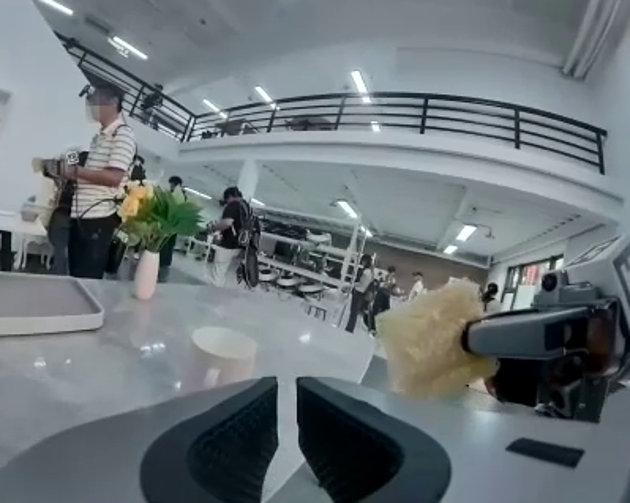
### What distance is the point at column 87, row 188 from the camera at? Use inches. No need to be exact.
Its depth is about 41 inches.

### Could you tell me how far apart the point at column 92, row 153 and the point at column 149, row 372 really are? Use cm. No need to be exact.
Around 156 centimetres.

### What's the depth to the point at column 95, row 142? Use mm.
Looks like 1033 millimetres.

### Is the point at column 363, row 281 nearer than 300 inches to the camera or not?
Yes.

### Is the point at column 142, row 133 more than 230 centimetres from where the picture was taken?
Yes.

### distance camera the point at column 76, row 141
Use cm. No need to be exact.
Depth: 216 centimetres.

